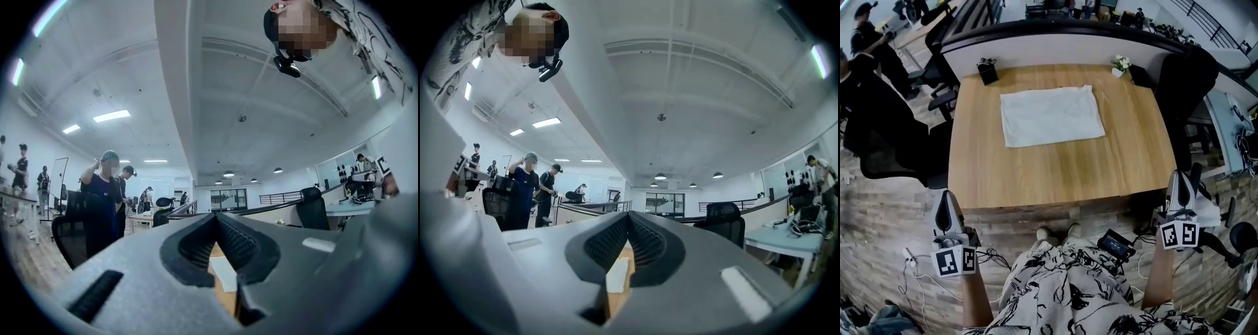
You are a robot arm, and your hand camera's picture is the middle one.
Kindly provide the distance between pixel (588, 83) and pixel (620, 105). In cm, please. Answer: 158.8 centimetres
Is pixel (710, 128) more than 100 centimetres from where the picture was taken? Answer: yep
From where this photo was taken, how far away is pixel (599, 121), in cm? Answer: 150.9 centimetres
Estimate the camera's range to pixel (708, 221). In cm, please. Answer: 60.2 centimetres
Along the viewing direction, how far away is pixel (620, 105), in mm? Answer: 2513 millimetres
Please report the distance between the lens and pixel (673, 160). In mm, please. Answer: 5322 millimetres
